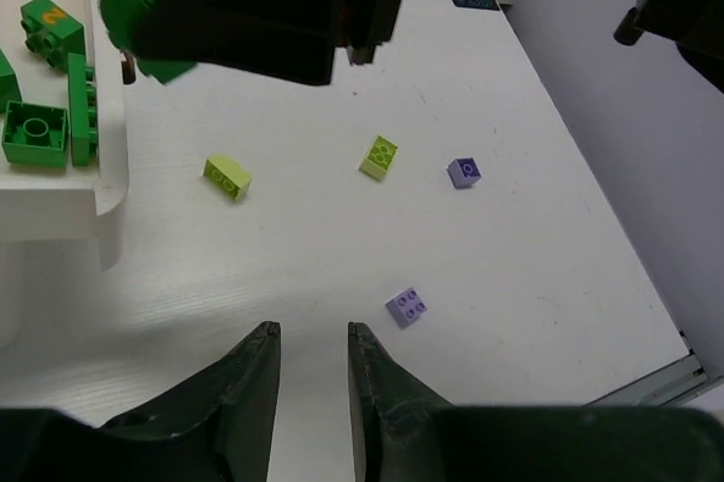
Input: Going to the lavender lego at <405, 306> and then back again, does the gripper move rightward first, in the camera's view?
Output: Yes.
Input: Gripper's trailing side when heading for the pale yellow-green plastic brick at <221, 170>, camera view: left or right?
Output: Right.
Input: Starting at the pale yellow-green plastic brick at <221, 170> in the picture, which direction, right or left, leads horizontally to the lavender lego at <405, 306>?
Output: Right.
